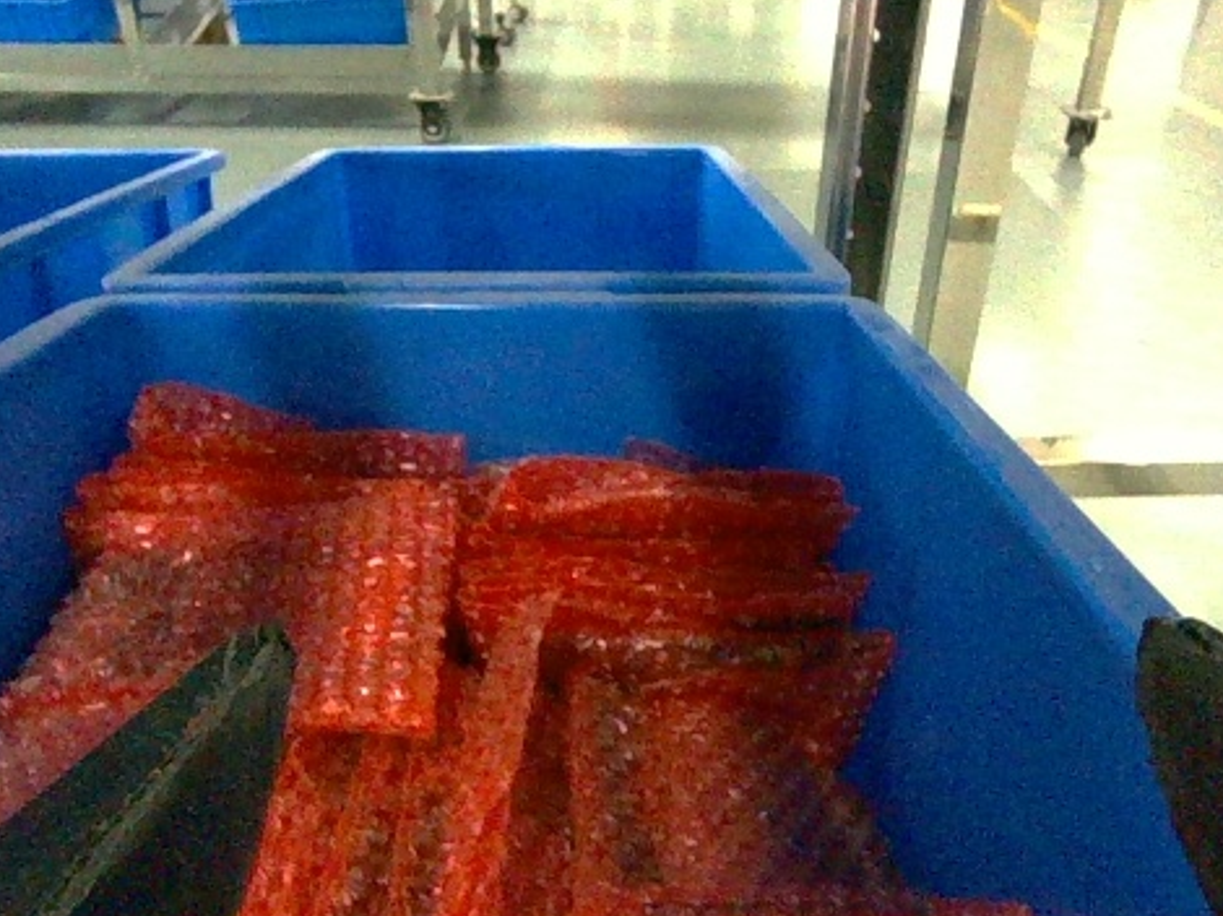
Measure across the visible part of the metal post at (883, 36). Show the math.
Actual size ≈ 5.5 cm
Opposite edges: (839, 30), (922, 42)
Apparent size = √((922 − 839)² + (42 − 30)²) = 84 px
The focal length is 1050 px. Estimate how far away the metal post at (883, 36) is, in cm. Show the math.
Distance from the camera = focal length × actual size ÷ apparent size = 1050 × 5.5 ÷ 84 = 68.8 cm
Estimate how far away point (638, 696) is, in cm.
35.6
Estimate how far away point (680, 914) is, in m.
0.258
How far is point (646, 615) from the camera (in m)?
0.364
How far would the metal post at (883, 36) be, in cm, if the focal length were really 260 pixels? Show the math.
Distance from the camera = focal length × actual size ÷ apparent size = 260 × 5.5 ÷ 84 = 17.0 cm
